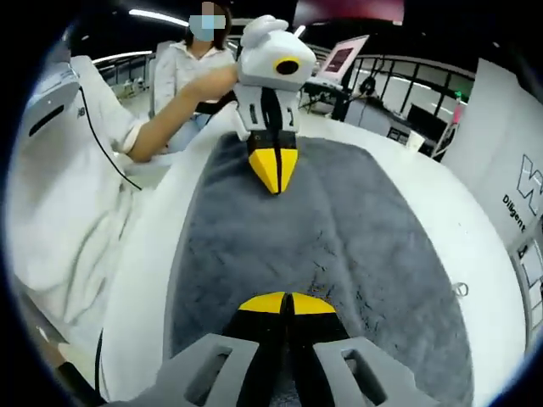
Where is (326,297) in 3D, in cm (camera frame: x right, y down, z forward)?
(3.5, 6.9, 13.0)

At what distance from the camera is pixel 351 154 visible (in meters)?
0.342

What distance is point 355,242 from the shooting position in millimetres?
177

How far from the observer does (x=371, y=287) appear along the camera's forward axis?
0.461 ft

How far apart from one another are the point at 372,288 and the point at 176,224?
0.648 ft

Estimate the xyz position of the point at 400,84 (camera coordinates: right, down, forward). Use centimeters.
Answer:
(305.1, -330.1, 300.4)

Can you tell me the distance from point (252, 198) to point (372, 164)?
27.1 centimetres

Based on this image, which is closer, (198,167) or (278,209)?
(278,209)

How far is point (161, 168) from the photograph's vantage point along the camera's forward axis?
14.07 inches

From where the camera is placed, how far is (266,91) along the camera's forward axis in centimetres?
17.9

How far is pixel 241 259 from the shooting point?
0.463 ft

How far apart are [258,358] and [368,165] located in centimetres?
36.0

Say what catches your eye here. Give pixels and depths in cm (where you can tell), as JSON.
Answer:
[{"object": "ring", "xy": [459, 289]}, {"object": "towel", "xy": [339, 229], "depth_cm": 18.6}]

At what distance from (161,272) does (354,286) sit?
0.166 meters

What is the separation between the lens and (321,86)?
0.493 metres

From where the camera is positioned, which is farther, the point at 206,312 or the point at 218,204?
the point at 218,204

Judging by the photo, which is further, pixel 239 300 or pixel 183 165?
pixel 183 165

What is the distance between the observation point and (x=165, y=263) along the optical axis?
126 millimetres
